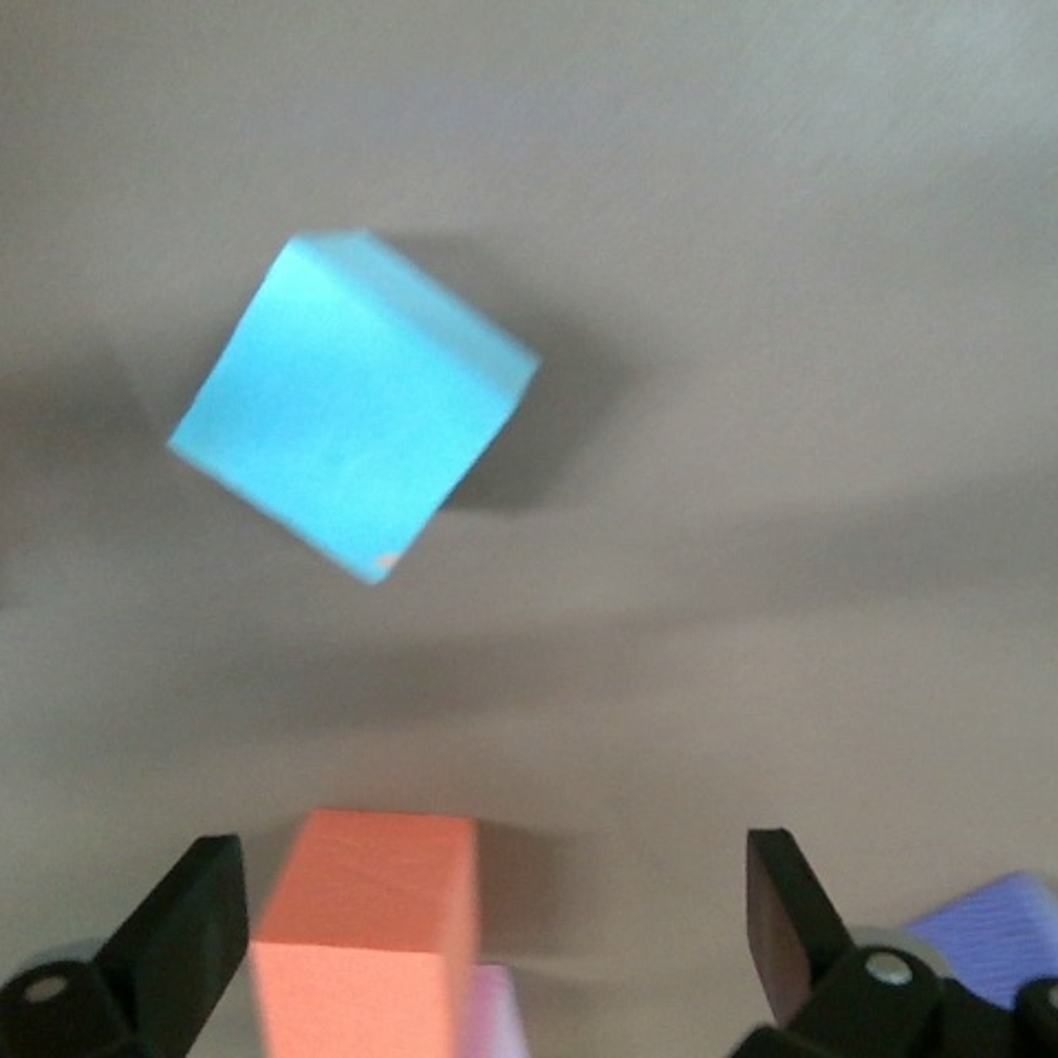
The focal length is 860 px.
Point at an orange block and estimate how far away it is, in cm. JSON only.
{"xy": [366, 935], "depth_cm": 25.7}
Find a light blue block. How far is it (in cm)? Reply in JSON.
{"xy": [358, 391], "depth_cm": 19.4}
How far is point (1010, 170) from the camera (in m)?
0.220
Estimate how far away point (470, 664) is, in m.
0.285
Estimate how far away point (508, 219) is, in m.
0.234
